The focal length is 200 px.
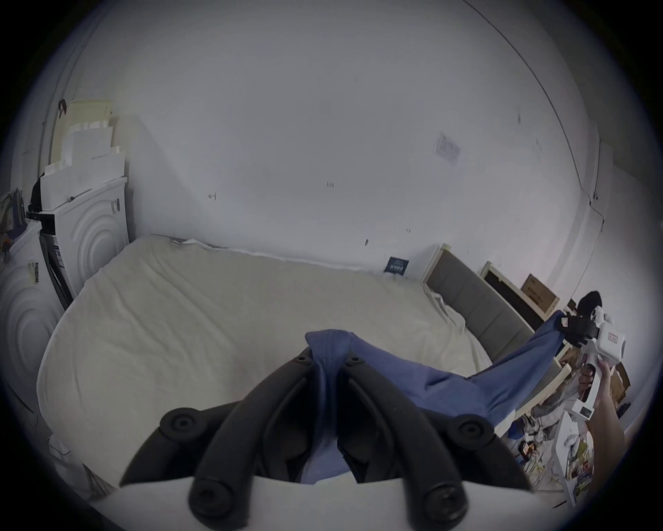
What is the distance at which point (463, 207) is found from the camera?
49.37 inches

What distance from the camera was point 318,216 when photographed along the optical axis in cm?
111.0

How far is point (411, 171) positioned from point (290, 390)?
1280 mm

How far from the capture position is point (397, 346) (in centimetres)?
75.3

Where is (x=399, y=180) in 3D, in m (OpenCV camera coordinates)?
(0.414, -0.522, 1.080)

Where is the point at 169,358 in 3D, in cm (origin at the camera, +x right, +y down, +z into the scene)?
(-47.2, 26.8, 39.7)

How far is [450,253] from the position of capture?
4.044 feet

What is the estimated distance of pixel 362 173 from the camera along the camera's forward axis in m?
1.03

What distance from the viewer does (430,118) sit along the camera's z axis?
0.88 metres

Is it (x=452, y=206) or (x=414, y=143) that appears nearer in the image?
(x=414, y=143)

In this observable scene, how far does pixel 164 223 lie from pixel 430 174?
172.9 centimetres

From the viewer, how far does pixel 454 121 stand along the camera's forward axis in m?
0.89

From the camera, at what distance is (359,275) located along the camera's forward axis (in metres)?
1.20

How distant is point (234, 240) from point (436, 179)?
135.1 cm

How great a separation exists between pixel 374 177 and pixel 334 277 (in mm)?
624

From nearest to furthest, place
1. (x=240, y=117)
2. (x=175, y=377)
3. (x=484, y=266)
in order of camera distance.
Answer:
(x=175, y=377)
(x=240, y=117)
(x=484, y=266)

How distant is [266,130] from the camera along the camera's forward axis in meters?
0.81

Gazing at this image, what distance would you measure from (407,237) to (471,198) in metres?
0.65

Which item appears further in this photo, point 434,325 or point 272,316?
point 434,325

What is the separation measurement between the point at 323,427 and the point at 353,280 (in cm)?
105.2

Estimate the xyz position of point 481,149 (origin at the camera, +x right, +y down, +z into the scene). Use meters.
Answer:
(1.131, -0.883, 1.017)

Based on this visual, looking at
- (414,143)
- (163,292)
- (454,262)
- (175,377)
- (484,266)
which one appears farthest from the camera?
(484,266)

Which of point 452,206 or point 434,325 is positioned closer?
point 434,325
